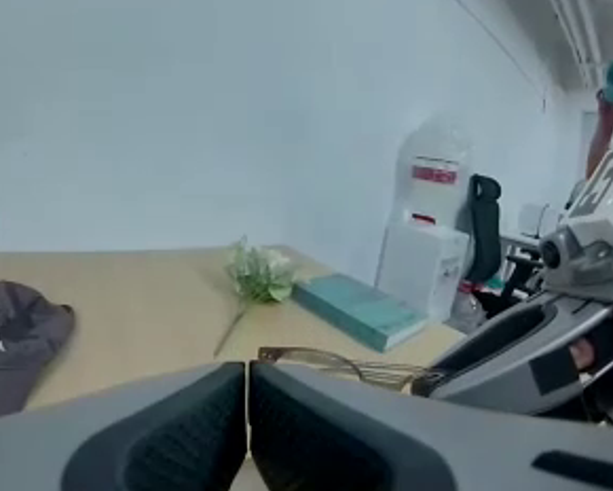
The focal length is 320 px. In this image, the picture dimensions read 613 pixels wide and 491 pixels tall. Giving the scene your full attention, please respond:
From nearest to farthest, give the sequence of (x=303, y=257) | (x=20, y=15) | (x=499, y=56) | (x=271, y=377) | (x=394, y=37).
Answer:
(x=271, y=377)
(x=20, y=15)
(x=303, y=257)
(x=394, y=37)
(x=499, y=56)

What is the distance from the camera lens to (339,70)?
1294 mm

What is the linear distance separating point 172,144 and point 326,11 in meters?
0.906

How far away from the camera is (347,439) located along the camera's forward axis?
0.231ft

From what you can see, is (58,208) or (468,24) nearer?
(58,208)

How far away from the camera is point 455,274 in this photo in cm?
181.4

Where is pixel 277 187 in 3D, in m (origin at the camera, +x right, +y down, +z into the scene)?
(-0.109, -0.228, 1.236)

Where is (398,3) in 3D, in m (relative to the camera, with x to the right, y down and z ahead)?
(0.549, -1.291, 1.456)

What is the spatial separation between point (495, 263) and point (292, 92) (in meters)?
2.245

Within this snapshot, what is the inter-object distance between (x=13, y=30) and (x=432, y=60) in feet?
6.794

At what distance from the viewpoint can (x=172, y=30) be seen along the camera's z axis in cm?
80.8

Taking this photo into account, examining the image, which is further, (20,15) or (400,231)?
(400,231)

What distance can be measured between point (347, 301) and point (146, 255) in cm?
58.0

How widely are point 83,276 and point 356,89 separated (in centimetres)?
133.4

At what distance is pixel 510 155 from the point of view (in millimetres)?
2971

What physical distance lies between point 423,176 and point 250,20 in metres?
1.169

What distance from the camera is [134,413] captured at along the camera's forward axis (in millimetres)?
68

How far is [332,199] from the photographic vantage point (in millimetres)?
1457

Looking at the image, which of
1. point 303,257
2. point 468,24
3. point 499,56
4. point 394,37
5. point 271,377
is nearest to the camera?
point 271,377

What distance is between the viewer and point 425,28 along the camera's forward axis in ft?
5.418

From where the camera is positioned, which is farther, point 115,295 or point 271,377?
point 115,295

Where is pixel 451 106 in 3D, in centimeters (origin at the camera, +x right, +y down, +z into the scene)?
(100.2, -90.5, 199.4)

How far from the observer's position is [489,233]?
2.481 meters
